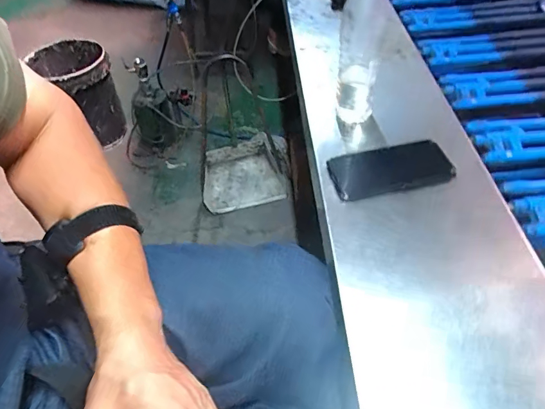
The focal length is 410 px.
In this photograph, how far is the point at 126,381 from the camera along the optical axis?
28.8 cm

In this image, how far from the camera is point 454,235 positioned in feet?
1.665

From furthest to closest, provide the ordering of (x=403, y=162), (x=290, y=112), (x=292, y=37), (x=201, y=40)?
1. (x=201, y=40)
2. (x=290, y=112)
3. (x=292, y=37)
4. (x=403, y=162)

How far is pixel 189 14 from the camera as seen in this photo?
244.7 centimetres

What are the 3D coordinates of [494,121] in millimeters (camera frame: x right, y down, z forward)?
(393, -146, 723)

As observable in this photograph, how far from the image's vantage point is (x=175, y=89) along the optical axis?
1849 mm

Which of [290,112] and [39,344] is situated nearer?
[39,344]

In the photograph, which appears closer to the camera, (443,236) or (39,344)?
(39,344)

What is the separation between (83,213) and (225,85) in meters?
1.471

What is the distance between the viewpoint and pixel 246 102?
1.731m

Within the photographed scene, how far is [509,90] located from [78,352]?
826mm

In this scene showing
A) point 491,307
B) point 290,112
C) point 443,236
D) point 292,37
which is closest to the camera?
point 491,307

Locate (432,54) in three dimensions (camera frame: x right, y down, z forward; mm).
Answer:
(341, -317, 868)

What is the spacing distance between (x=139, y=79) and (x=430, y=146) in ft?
4.734

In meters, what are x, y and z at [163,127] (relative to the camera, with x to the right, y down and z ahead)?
(-0.478, -0.340, 1.793)

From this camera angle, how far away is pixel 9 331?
276 millimetres

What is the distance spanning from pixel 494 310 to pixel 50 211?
45.5 centimetres

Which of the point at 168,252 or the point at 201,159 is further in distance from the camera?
the point at 201,159

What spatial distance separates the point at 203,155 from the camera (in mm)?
1758

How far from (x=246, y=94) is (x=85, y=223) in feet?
4.685

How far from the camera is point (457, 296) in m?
0.453

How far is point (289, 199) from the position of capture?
64.70 inches

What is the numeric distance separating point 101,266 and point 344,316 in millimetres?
249
